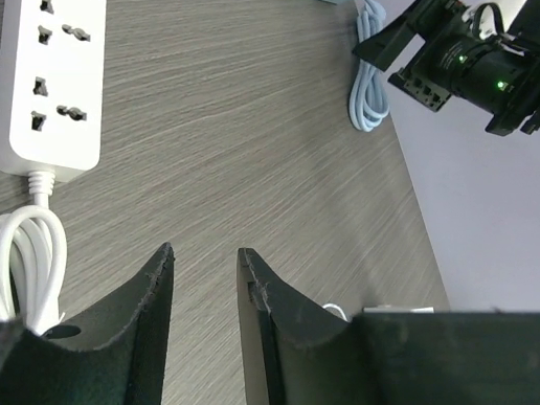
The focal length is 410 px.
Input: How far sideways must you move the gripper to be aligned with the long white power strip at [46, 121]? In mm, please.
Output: 85 mm to the left
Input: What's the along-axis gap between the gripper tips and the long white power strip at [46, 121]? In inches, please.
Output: 3.5 in
